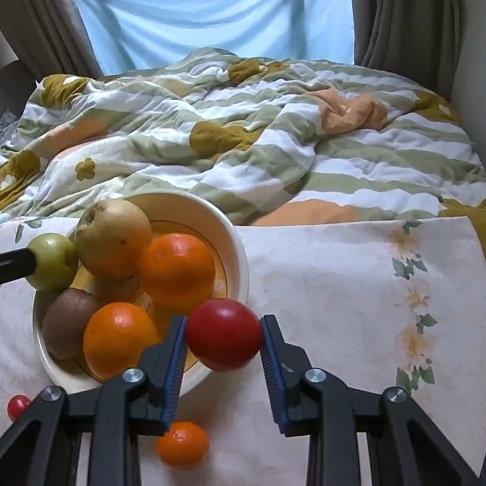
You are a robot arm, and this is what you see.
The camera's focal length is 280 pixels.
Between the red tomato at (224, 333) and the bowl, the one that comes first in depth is the red tomato.
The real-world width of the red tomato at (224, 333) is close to thirty millimetres.
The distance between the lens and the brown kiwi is one hundred eighty-nine millimetres.
